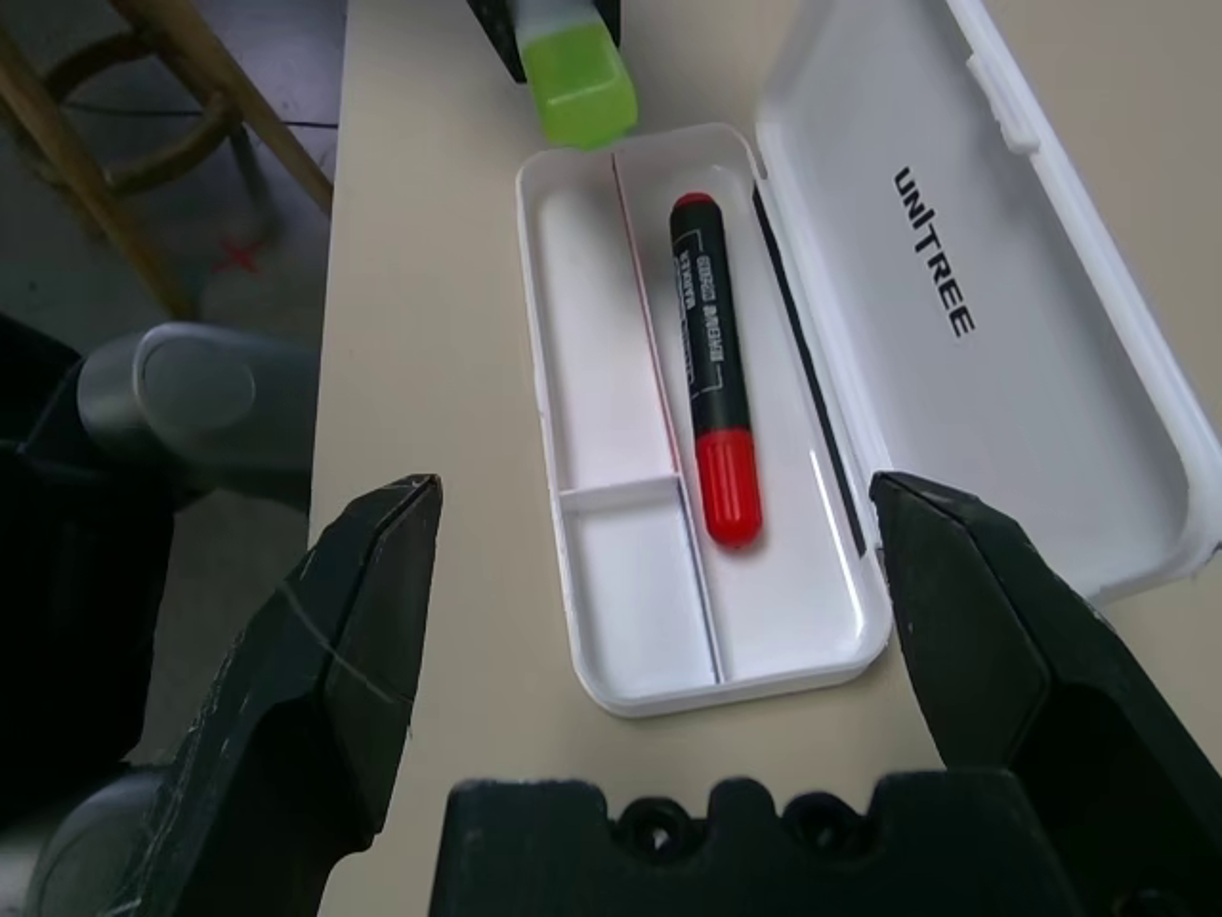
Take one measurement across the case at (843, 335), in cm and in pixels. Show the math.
Real span ≈ 15.5 cm
Edge pixels: (542, 428), (1115, 252)
Apparent span = √((1115 - 542)² + (428 - 252)²) = 599 px
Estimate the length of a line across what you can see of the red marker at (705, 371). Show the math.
Real span ≈ 1.6 cm
Edge pixels: (687, 374), (740, 367)
Apparent span = √((740 - 687)² + (374 - 367)²) = 53 px
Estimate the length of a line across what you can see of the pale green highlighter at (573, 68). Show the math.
Real span ≈ 2.6 cm
Edge pixels: (530, 83), (619, 54)
Apparent span = √((619 - 530)² + (83 - 54)²) = 94 px
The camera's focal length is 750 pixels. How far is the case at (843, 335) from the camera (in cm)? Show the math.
Distance = focal length × real span / apparent span = 750 × 15.5 / 599 = 19.4 cm
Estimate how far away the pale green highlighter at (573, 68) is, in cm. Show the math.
Distance = focal length × real span / apparent span = 750 × 2.6 / 94 = 20.7 cm
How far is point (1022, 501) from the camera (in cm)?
16.7
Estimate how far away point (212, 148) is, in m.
1.116
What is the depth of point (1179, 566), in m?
0.130
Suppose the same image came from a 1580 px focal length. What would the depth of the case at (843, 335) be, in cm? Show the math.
Distance = focal length × real span / apparent span = 1580 × 15.5 / 599 = 40.9 cm
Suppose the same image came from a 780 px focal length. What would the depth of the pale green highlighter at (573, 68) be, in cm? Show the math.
Distance = focal length × real span / apparent span = 780 × 2.6 / 94 = 21.6 cm
